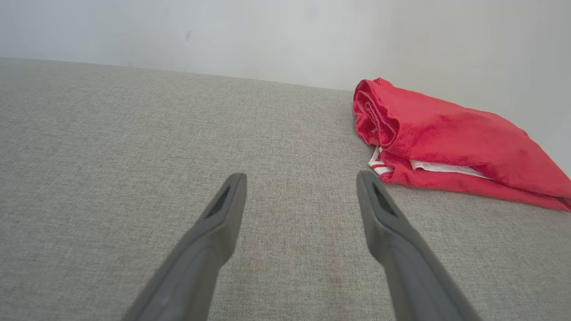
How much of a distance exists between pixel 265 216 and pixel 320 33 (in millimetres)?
412

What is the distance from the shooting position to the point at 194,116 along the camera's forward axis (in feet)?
0.898

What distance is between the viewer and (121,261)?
6.17 inches

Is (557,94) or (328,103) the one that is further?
(557,94)

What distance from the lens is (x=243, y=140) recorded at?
0.249 meters

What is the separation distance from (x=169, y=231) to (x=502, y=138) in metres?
0.301

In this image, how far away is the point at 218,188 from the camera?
203mm

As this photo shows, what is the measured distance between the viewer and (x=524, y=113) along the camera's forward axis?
0.549 meters

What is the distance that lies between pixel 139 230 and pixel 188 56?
0.438 meters

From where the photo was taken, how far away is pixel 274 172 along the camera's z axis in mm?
221

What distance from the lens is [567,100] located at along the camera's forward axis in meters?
0.526

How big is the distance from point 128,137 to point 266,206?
13.3 cm

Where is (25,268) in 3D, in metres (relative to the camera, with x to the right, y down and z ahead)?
(-0.137, 0.058, 0.149)

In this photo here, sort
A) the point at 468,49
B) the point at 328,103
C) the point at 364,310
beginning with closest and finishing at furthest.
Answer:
1. the point at 364,310
2. the point at 328,103
3. the point at 468,49

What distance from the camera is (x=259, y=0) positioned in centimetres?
47.2

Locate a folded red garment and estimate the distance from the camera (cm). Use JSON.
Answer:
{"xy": [457, 141], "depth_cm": 23.4}

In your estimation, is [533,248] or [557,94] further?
[557,94]

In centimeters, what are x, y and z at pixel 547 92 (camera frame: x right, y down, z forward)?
(54.6, -14.4, 52.0)
